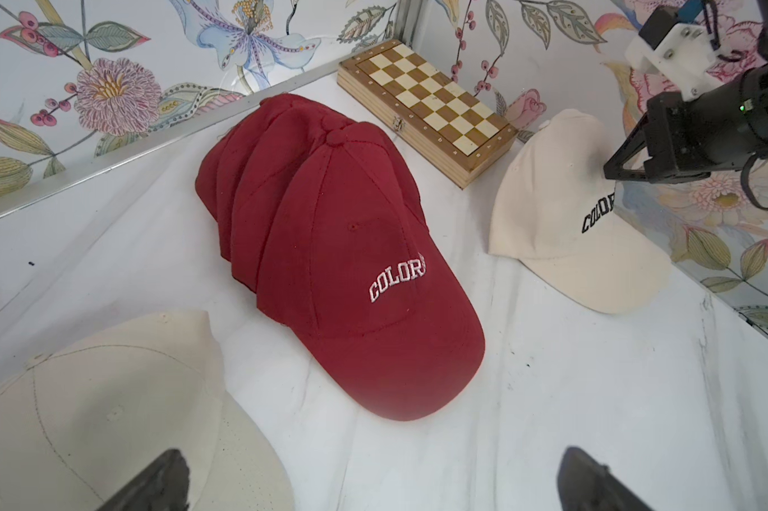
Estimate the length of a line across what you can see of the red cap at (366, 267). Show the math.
Physical span ~ 22.3 cm
Opposite edges: (285, 189), (475, 371)
Span in pixels = sqrt((475 - 285)**2 + (371 - 189)**2) = 263 px
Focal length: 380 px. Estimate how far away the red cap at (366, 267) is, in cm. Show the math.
Distance from the camera = focal length * physical span / span in pixels = 380 * 22.3 / 263 = 32.2 cm
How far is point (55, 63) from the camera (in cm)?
36.2
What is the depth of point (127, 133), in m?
0.446
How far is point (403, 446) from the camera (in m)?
0.321
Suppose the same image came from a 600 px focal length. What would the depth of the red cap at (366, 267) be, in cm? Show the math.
Distance from the camera = focal length * physical span / span in pixels = 600 * 22.3 / 263 = 50.9 cm
